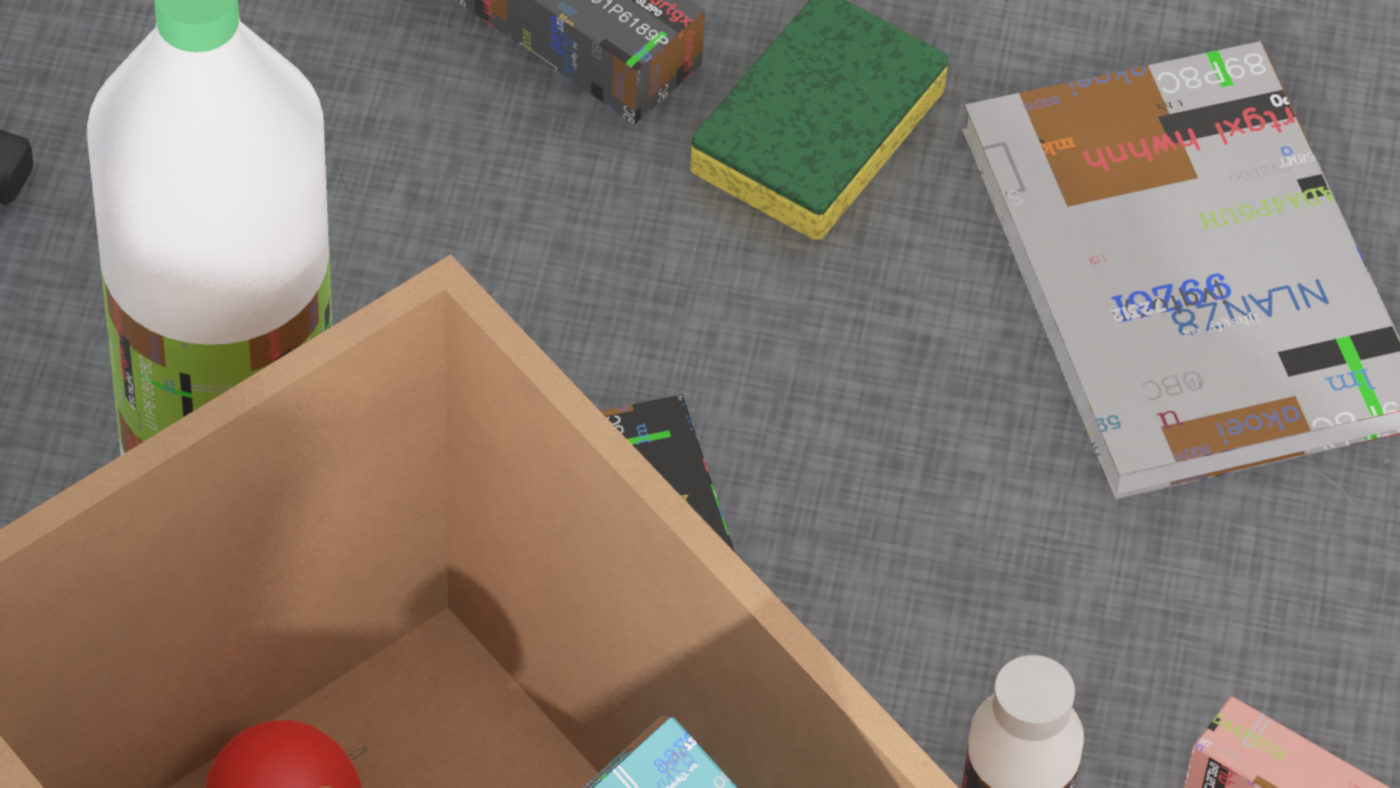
Estimate the distance from the camera to the bottle near (205, 213). Report lengths in metres.
About 1.80 meters.

What's the depth of the spot at (603, 18) in this frame? Report lengths in metres.
The camera is 2.12 meters from the spot at (603, 18).

how much behind the spot at (880, 722) is the spot at (1357, 319)
Report lengths in metres.
by 0.36 meters

Now find how far the bottle near (205, 213) is from the spot at (59, 586). Report lengths in metres.
Close to 0.15 meters.

I'm wondering how far the spot at (1357, 319) is from the sponge near (818, 114). Report lengths in metres.
Roughly 0.25 meters in a straight line.

Distance of the spot at (1114, 728) relative to the spot at (496, 655)? Report lengths in metres.
It comes to 0.25 meters.

closer to camera: the spot at (59, 586) or the sponge near (818, 114)?
It looks like the spot at (59, 586) is nearer.

Depth reading at the spot at (496, 655)? Report lengths in metres.
Close to 1.97 meters.

